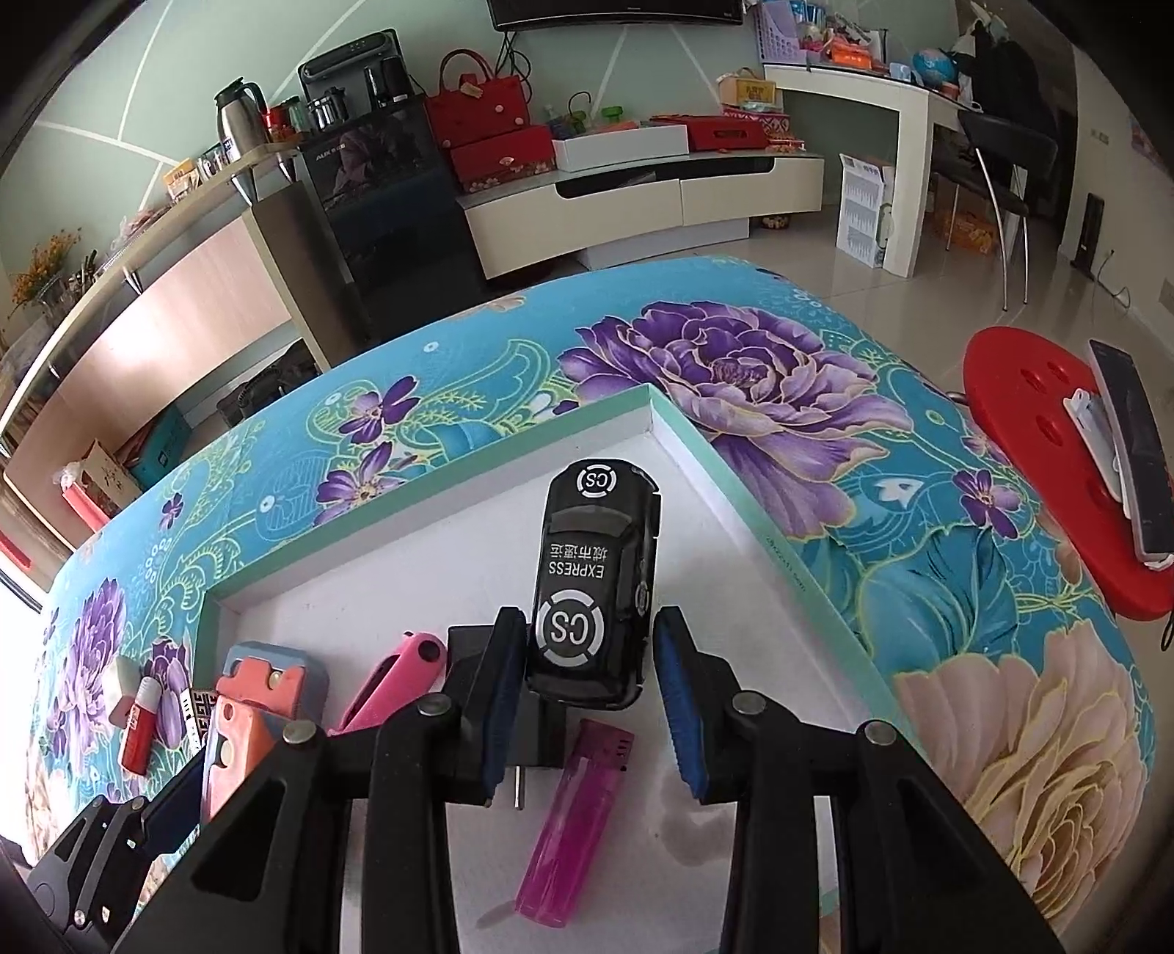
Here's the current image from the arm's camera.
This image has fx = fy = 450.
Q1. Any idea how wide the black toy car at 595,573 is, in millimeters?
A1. about 31 millimeters

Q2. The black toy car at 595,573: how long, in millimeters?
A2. about 69 millimeters

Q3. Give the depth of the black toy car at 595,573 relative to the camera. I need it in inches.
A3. about 4.3 inches

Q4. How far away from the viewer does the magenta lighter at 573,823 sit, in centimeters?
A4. about 12.5 centimeters

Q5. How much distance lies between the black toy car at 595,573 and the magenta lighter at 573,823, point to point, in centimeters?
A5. about 9.3 centimeters

